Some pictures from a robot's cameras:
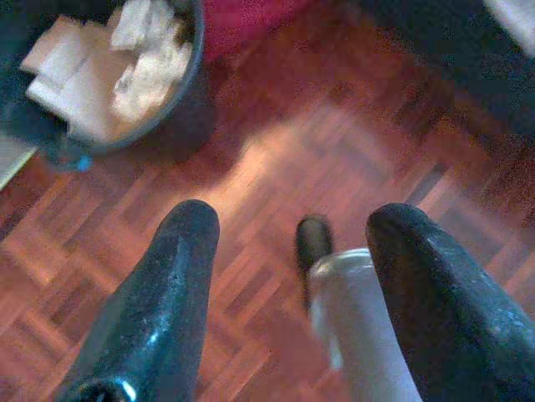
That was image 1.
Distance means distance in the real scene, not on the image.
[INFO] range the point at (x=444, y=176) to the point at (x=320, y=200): 24.6 centimeters
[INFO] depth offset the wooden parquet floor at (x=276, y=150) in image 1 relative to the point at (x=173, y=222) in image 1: 57.8 centimeters
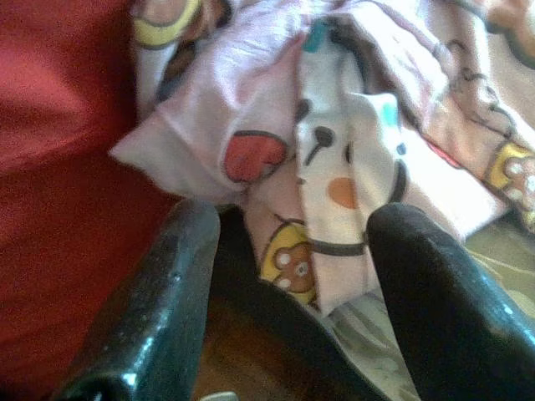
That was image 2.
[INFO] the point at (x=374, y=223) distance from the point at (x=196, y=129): 23.3 centimeters
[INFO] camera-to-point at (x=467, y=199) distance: 29.6 centimeters
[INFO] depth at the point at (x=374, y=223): 10.1 centimeters
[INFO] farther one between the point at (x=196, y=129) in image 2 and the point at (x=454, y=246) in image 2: the point at (x=196, y=129) in image 2
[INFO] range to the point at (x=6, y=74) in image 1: 45.2 centimeters
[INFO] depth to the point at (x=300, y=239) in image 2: 31.8 centimeters
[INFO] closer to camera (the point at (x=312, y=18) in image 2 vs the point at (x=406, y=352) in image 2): the point at (x=406, y=352) in image 2
